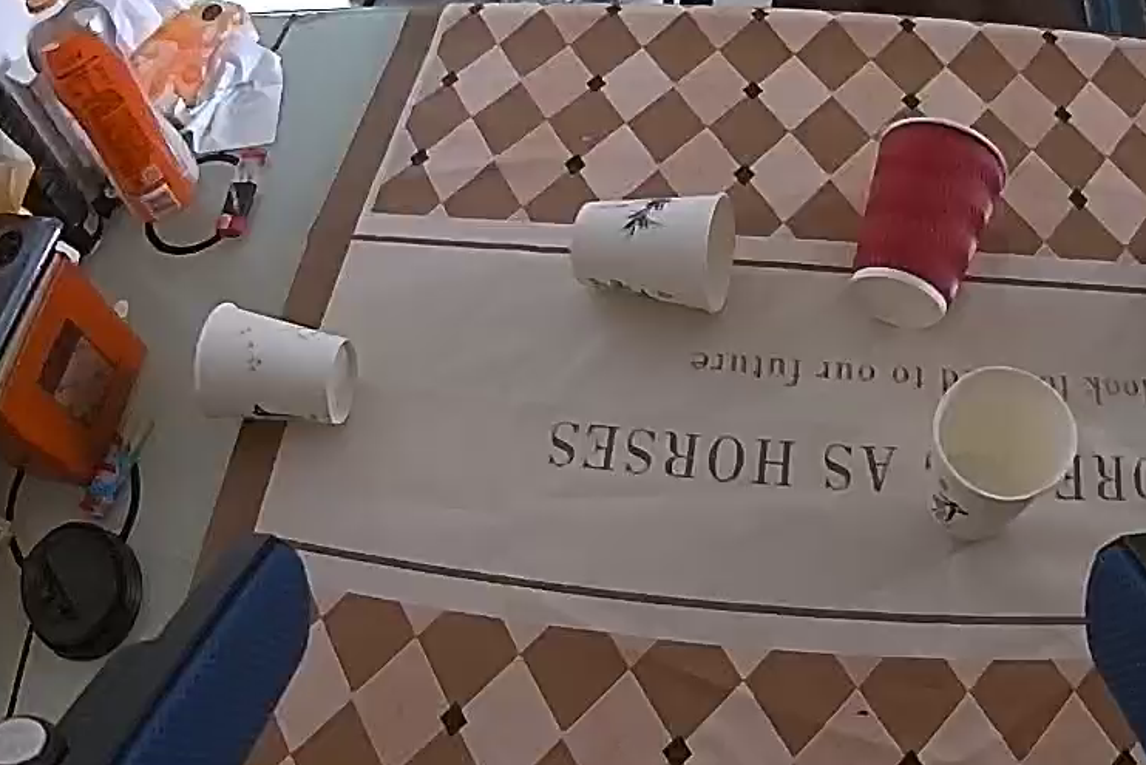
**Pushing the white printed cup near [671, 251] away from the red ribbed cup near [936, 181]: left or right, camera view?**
left

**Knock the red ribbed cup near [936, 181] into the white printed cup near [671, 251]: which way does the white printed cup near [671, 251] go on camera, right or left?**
left

